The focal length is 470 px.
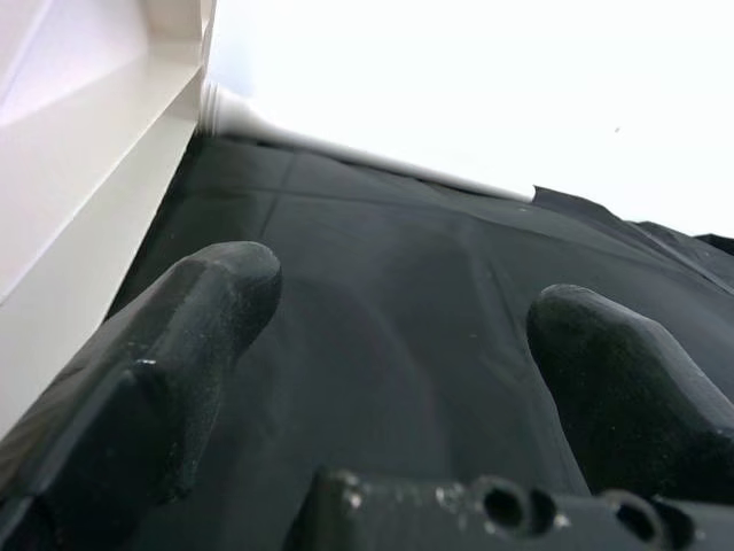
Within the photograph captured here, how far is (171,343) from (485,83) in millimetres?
567

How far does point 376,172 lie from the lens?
0.461m

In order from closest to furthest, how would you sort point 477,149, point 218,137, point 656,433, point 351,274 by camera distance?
1. point 656,433
2. point 351,274
3. point 218,137
4. point 477,149

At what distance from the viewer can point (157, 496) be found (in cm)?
6.6

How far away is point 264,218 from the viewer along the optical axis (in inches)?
12.37

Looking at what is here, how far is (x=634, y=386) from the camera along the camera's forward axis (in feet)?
0.230

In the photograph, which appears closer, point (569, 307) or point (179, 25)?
point (569, 307)

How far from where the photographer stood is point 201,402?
0.224 ft

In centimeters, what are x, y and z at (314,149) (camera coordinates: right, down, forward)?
(-5.5, -12.3, 45.0)

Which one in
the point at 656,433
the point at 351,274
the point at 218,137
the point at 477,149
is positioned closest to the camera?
the point at 656,433

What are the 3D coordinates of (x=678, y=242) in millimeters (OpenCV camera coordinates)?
(359, -40, 541)

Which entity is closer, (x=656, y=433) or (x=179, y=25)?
(x=656, y=433)

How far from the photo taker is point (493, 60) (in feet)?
1.773

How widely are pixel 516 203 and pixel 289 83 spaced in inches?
11.31

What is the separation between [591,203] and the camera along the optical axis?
568 mm

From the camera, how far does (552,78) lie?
0.558m

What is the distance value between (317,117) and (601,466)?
1.716 feet

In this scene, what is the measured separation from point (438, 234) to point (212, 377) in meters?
0.299

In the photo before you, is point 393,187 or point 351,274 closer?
point 351,274

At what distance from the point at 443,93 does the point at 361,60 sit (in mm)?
104

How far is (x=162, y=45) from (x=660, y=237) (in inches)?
21.54

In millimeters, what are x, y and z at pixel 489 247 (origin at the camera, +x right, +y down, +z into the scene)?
(92, -23, 363)

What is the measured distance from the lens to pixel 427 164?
48.5 cm
